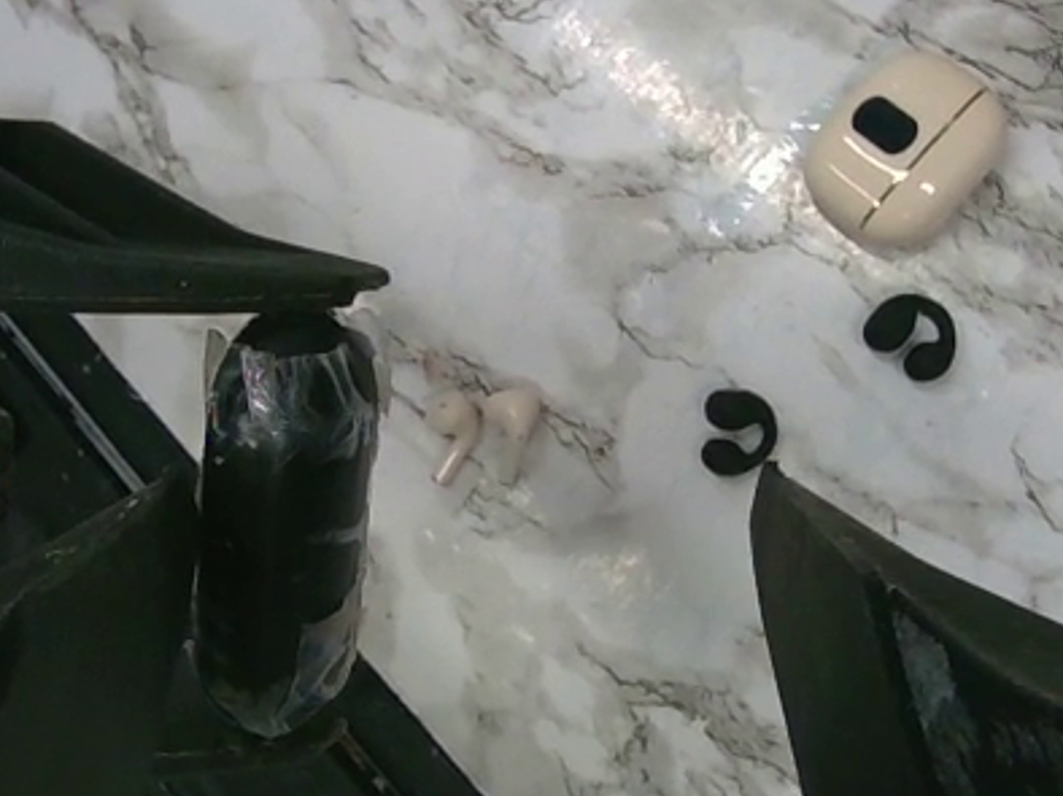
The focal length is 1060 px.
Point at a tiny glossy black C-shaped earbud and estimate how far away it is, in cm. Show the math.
Location: (888, 330)
Edge pixels: (877, 305), (952, 363)
Size in pixels = √((952 − 877)² + (363 − 305)²) = 95 px
Actual size ≈ 2.7 cm
Distance = focal length × actual size / size in pixels = 1060 × 2.7 / 95 = 30.1 cm
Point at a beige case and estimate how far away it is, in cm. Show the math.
Location: (913, 141)
Edge pixels: (840, 227), (968, 74)
Size in pixels = √((968 − 840)² + (227 − 74)²) = 199 px
Actual size ≈ 5.4 cm
Distance = focal length × actual size / size in pixels = 1060 × 5.4 / 199 = 28.8 cm
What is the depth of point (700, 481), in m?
0.334
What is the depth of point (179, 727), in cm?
16.3
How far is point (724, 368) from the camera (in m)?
0.334
